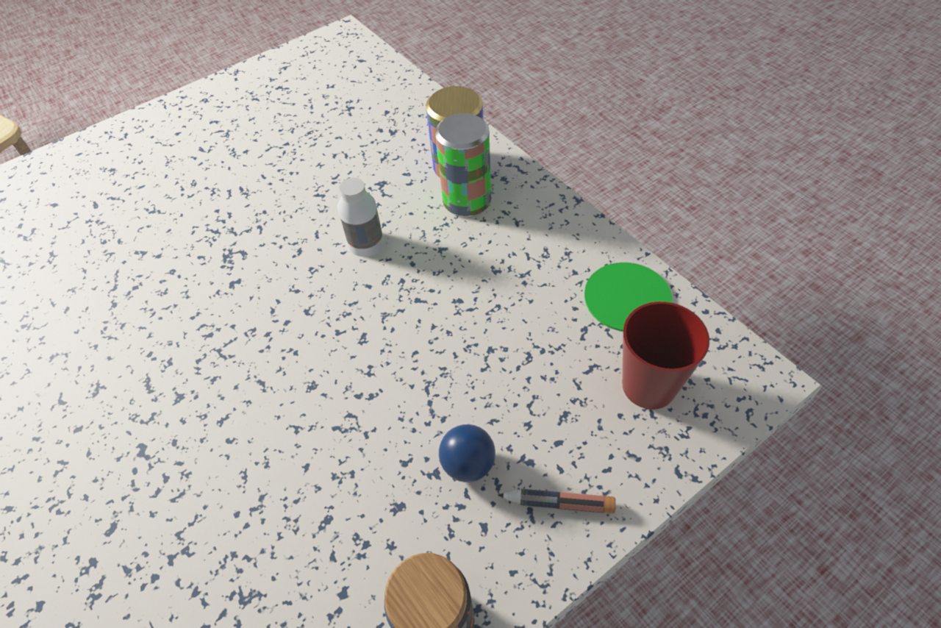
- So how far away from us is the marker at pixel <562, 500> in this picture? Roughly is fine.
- 65 cm
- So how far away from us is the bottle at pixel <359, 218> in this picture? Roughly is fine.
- 81 cm
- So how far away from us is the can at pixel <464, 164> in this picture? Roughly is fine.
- 82 cm
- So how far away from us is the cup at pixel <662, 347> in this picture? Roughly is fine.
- 72 cm
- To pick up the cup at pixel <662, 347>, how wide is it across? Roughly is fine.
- 8 cm
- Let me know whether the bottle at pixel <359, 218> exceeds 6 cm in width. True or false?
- false
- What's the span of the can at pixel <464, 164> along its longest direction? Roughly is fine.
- 13 cm
